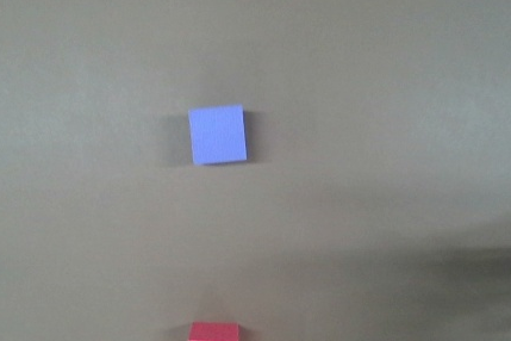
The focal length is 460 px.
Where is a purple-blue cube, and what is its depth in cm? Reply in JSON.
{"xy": [218, 140], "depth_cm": 51.4}
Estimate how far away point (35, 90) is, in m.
0.561
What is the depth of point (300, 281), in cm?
60.2
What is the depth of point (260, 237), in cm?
59.2
